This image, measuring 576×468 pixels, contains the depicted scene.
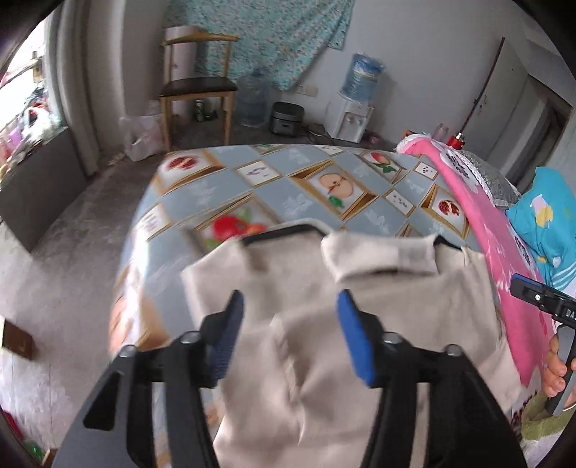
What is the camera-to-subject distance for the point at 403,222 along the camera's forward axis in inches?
14.78

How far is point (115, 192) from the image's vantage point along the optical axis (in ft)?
2.824

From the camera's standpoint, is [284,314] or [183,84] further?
[183,84]

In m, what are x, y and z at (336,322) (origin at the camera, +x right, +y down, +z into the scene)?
(0.051, 0.085, 0.220)

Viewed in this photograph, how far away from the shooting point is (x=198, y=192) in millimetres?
318

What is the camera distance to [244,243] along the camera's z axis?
259 millimetres

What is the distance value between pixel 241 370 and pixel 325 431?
9.7 centimetres

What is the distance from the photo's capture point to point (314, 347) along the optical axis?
203 mm

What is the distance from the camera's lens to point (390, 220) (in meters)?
0.369

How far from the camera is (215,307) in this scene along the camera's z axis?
20.5 centimetres

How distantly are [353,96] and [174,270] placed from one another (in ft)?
5.602

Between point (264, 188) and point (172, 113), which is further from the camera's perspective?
point (172, 113)

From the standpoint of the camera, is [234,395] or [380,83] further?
[380,83]

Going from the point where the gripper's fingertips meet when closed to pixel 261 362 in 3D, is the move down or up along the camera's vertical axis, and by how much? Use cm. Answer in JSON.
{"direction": "down", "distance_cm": 7.2}

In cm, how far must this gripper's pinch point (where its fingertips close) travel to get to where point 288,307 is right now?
9.4

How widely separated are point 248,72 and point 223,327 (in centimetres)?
176.1

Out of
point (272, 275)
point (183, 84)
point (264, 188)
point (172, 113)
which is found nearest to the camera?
point (272, 275)

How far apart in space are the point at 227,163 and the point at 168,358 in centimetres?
37.2

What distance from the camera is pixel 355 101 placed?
4.458 ft

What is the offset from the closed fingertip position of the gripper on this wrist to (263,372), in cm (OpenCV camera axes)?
(-2.2, 8.0, 4.0)

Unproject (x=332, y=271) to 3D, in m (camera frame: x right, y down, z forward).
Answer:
(0.053, 0.036, 0.263)

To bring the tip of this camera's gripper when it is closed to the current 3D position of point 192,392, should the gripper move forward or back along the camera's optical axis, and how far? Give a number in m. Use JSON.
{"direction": "back", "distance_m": 0.082}

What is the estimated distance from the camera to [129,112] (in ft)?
3.042

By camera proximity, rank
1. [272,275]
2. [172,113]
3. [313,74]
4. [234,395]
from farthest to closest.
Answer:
[313,74] > [172,113] > [272,275] > [234,395]

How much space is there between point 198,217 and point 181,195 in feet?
0.189

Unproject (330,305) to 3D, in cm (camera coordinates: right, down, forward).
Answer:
(4.5, 6.6, 22.4)

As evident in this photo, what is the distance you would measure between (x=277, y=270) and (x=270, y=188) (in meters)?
0.159
